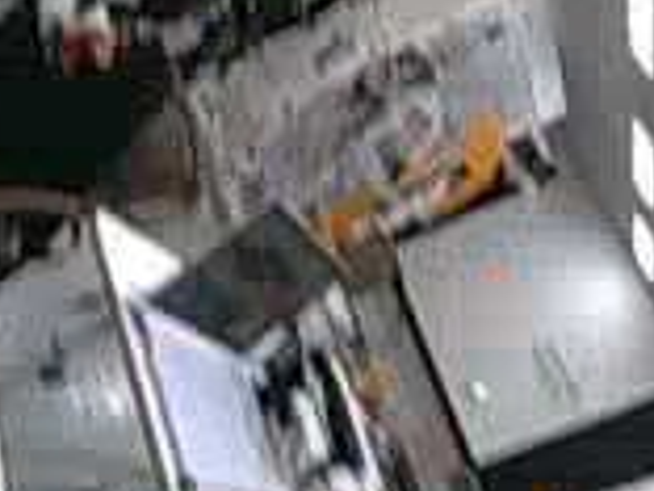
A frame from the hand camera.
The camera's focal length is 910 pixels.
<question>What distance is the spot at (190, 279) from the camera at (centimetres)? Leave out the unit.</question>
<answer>121.5</answer>
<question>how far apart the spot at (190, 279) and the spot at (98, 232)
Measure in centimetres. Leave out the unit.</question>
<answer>13.8</answer>
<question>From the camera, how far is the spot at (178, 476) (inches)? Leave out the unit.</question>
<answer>42.9</answer>
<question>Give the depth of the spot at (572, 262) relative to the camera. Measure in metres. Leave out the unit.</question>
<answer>9.438</answer>
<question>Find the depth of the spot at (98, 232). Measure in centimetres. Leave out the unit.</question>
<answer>120.0</answer>
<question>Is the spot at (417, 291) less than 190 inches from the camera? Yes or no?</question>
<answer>no</answer>
